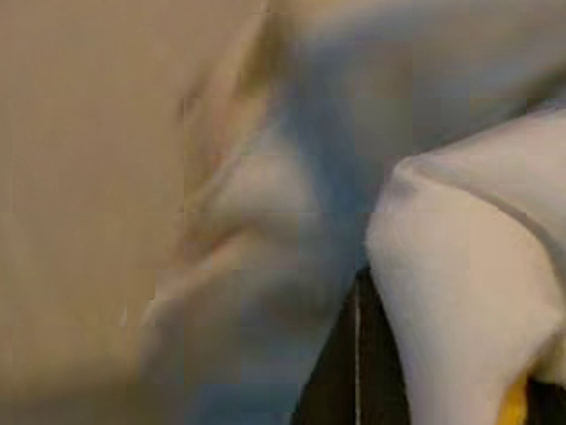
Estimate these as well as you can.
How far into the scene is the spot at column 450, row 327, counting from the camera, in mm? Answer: 75 mm.
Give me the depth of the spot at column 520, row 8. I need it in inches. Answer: 3.4 in.
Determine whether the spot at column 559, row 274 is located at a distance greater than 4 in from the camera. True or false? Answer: False.
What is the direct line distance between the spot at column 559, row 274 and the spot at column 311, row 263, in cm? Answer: 4.4 cm.
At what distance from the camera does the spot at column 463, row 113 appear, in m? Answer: 0.095 m.
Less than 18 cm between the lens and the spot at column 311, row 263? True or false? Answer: True.
